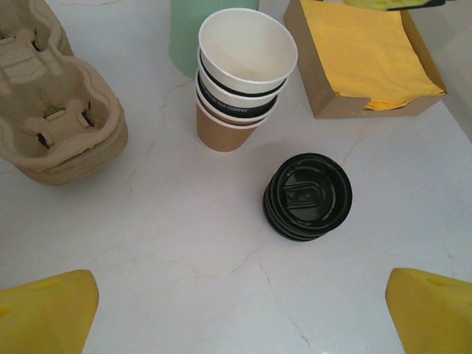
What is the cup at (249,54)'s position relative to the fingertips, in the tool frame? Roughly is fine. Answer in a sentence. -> Go 10 mm to the right, 56 mm up and 255 mm forward.
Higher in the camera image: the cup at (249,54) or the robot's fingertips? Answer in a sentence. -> The cup at (249,54) is higher in the camera image.
